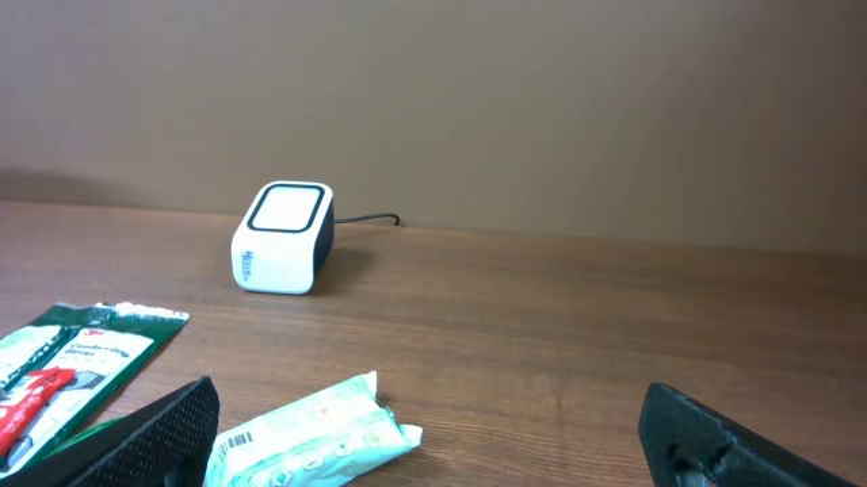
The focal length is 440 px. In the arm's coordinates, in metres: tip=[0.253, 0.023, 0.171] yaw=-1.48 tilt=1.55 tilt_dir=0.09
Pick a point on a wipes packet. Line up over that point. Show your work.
Wipes packet: at (332, 434)
Where the gripper would land: below the image
Offset right in the image ~ -0.054 m
Offset up in the image ~ 0.118 m
Image right, in the arm's axes = (cos(yaw), sin(yaw)) = (cos(-1.48), sin(-1.48)) = (0.091, -0.996)
Image up, in the arm's axes = (-sin(yaw), cos(yaw)) = (0.996, 0.091)
Move = offset right * image right + offset up * image up = -0.054 * (0.091, -0.996) + 0.118 * (0.996, 0.091) = (0.113, 0.065) m
Goal = tip + move = (0.253, 0.023) + (0.113, 0.065) = (0.366, 0.088) m
Distance to move = sqrt(0.113**2 + 0.065**2) = 0.130 m
Lined up before moving (within 0.02 m)? 0.130 >= 0.02, so no
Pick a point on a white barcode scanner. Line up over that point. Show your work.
White barcode scanner: at (285, 236)
Where the gripper would land: below the image
Offset right in the image ~ -0.148 m
Offset up in the image ~ 0.340 m
Image right, in the arm's axes = (cos(yaw), sin(yaw)) = (cos(-1.48), sin(-1.48)) = (0.091, -0.996)
Image up, in the arm's axes = (-sin(yaw), cos(yaw)) = (0.996, 0.091)
Move = offset right * image right + offset up * image up = -0.148 * (0.091, -0.996) + 0.340 * (0.996, 0.091) = (0.325, 0.178) m
Goal = tip + move = (0.253, 0.023) + (0.325, 0.178) = (0.578, 0.201) m
Distance to move = sqrt(0.325**2 + 0.178**2) = 0.371 m
Lined up before moving (within 0.02 m)? 0.371 >= 0.02, so no
